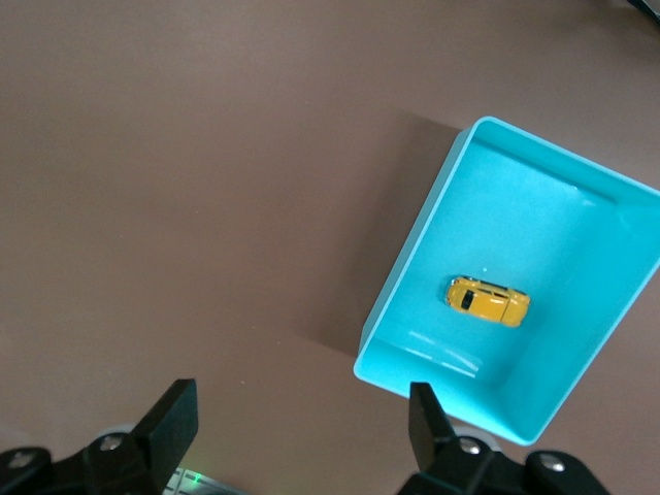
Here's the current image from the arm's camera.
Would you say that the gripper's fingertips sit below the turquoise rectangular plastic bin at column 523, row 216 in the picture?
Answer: Yes.
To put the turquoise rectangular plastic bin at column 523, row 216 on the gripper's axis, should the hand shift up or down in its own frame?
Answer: For pointing at the turquoise rectangular plastic bin at column 523, row 216, the required vertical shift in the end effector's frame is up.
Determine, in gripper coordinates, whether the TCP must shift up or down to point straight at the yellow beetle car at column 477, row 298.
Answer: For pointing at the yellow beetle car at column 477, row 298, the required vertical shift in the end effector's frame is down.
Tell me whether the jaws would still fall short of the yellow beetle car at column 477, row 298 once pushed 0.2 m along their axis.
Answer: yes
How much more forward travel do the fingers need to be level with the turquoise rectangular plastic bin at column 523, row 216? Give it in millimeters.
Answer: Still 349 mm.
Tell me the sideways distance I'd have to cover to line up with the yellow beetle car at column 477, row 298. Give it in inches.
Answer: Roughly 7.8 in right for the yellow beetle car at column 477, row 298.
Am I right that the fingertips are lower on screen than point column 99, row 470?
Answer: No.
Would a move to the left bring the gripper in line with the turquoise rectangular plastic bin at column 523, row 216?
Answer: no
